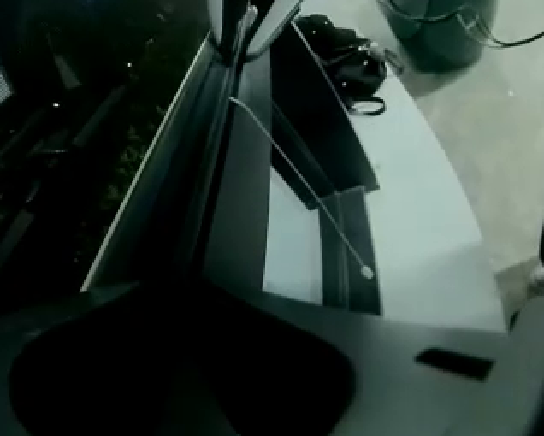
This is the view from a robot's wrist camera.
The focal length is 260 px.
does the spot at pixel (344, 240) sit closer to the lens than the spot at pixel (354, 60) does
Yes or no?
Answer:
yes
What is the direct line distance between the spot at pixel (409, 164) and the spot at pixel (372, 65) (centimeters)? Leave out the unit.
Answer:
42.8
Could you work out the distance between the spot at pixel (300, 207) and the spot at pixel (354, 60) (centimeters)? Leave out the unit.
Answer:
61.5
